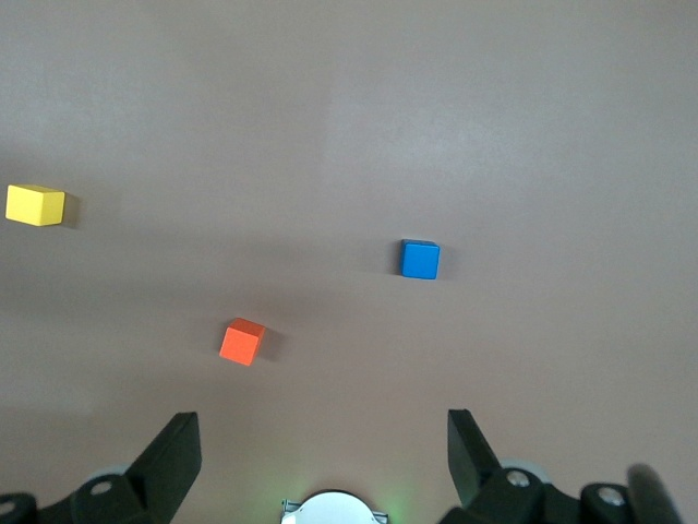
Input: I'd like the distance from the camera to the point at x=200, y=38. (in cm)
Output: 59.9
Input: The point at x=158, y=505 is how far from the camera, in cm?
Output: 11.8
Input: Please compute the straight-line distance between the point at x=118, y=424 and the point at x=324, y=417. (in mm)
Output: 355
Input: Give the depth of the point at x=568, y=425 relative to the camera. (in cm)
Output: 69.9
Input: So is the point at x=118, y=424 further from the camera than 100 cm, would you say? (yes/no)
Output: no
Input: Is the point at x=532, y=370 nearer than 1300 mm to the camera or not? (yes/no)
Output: yes
